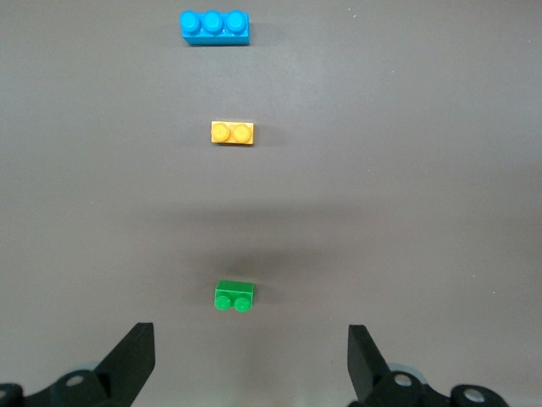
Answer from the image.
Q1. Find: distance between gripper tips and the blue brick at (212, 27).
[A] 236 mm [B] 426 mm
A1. B

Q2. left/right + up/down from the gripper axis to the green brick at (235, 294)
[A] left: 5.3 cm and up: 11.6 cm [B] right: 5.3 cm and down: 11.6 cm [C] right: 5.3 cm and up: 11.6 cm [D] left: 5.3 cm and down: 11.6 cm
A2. D

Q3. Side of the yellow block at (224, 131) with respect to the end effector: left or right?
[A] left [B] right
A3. A

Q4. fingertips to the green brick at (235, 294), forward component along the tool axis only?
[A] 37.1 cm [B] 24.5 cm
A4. A

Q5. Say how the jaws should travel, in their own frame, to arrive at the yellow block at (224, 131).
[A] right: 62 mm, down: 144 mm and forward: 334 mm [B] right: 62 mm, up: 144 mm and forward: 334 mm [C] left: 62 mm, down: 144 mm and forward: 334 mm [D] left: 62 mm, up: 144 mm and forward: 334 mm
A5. D

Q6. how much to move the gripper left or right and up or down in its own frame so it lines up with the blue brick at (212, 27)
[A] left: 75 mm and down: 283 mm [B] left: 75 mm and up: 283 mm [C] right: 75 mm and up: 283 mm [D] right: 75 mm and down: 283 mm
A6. B

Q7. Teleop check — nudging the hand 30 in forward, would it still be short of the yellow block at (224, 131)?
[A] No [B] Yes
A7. A

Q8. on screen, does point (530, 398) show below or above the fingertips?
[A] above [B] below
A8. B

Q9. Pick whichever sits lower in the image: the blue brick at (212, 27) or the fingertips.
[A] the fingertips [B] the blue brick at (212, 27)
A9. A

